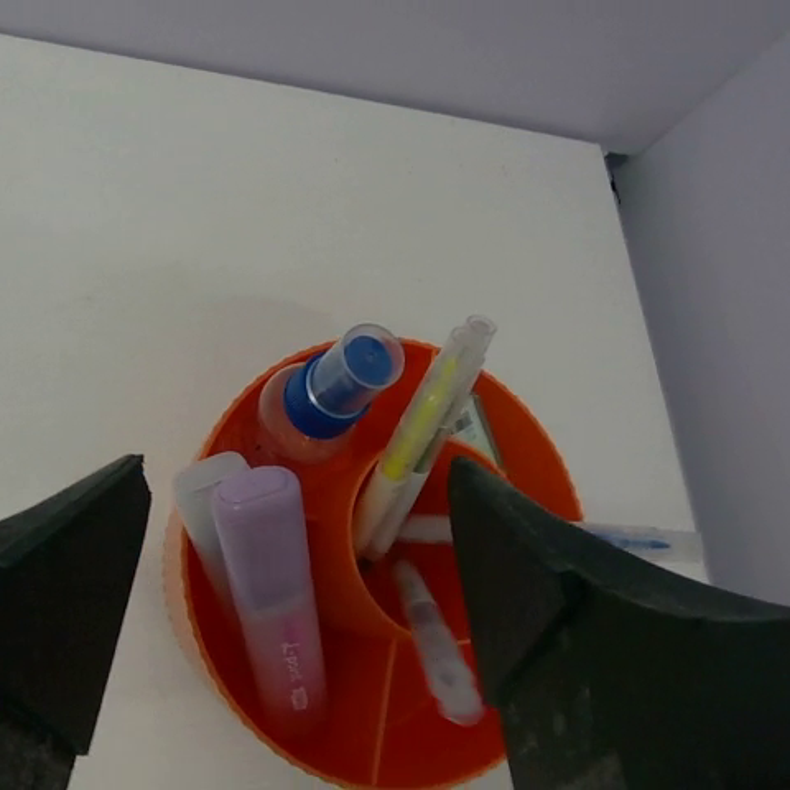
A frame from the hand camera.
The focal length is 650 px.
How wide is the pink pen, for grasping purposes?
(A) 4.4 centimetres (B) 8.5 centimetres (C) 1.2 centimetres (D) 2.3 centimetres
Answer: D
